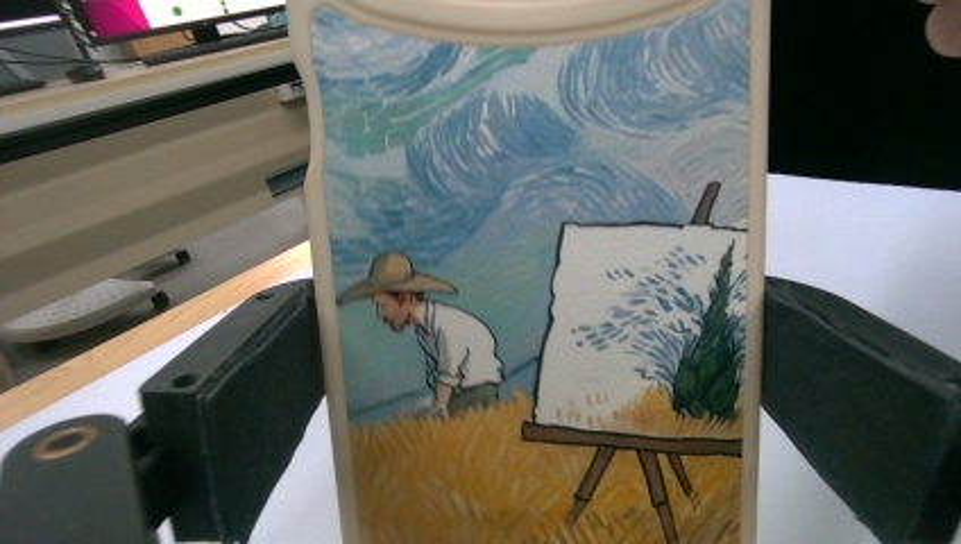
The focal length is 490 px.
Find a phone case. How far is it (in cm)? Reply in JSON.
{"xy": [536, 187], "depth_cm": 7.9}
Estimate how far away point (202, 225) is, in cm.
137.1
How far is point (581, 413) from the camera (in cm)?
7.9
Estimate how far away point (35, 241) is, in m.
1.106
